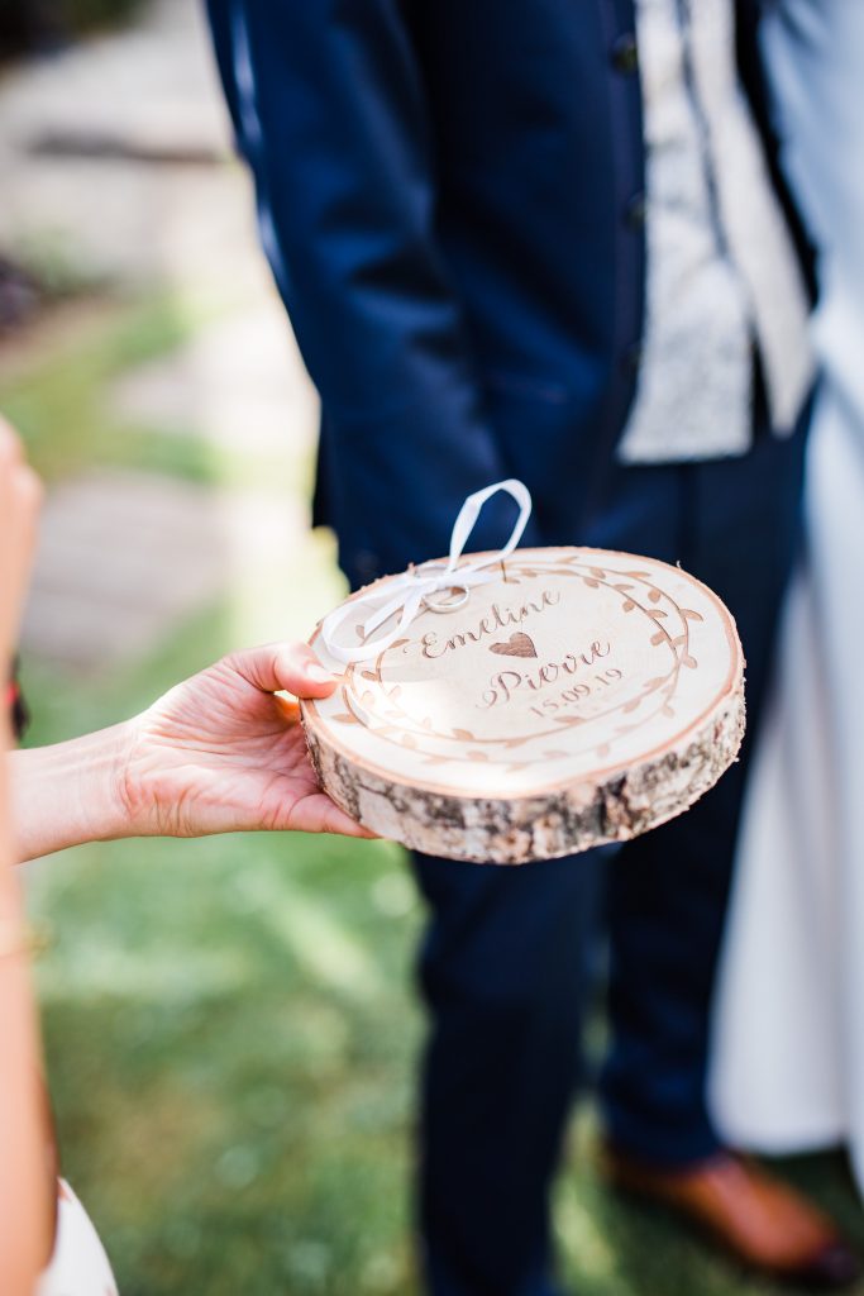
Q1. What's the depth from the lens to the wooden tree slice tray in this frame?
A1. ~73.8 cm

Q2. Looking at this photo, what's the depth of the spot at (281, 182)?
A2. ~94.9 cm

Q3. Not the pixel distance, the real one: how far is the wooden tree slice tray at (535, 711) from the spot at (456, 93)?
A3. ~37.4 cm

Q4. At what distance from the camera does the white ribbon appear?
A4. ~79.5 cm

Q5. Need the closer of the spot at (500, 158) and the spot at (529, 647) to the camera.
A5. the spot at (529, 647)

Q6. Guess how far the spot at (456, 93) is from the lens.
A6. ~97.2 cm

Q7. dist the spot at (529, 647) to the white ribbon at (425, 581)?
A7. ~5.6 cm

